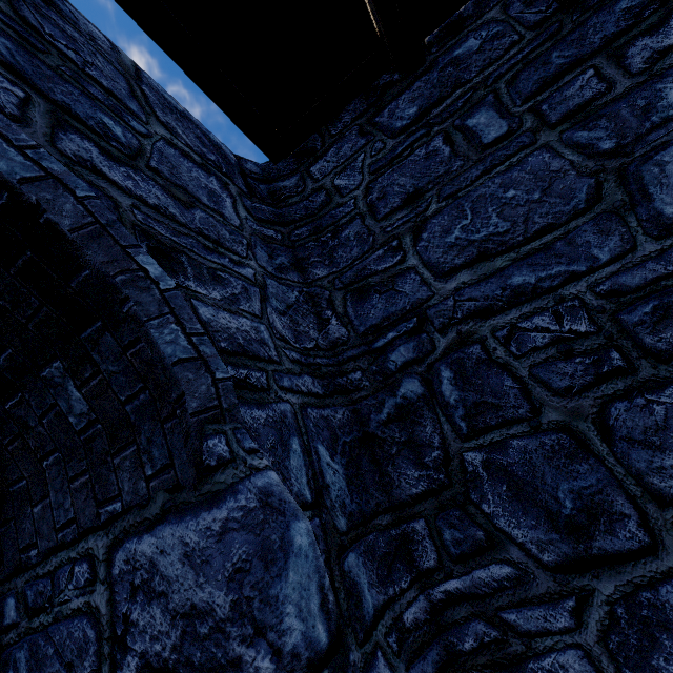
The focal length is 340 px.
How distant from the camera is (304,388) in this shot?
2357 millimetres

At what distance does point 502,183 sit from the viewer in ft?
8.39

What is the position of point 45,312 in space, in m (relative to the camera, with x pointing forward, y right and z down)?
(1.40, -1.21, -0.10)

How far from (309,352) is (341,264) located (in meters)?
0.95

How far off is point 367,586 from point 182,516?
121 centimetres

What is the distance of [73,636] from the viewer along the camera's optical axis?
1378 mm

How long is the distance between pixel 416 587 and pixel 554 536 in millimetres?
884

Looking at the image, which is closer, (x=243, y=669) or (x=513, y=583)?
(x=243, y=669)

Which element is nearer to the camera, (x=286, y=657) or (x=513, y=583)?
(x=286, y=657)

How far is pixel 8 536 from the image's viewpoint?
1741 mm

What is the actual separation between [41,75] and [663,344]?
362cm

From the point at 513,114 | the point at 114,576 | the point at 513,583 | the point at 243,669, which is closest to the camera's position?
the point at 243,669

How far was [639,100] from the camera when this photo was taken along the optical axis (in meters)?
2.24

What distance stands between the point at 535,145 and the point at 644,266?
1158mm

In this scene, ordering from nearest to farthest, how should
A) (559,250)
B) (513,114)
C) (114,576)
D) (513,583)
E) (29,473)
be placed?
(114,576)
(29,473)
(513,583)
(559,250)
(513,114)

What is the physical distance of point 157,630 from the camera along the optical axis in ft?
3.87

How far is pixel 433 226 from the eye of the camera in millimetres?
2750

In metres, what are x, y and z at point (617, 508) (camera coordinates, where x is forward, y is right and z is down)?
(1.88, 1.57, 0.96)

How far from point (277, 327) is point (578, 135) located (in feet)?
8.33

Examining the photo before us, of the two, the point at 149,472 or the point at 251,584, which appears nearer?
the point at 251,584

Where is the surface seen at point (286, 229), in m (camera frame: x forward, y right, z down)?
(3.37, -0.50, -1.07)

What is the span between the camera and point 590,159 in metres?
2.31

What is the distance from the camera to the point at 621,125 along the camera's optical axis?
226 centimetres
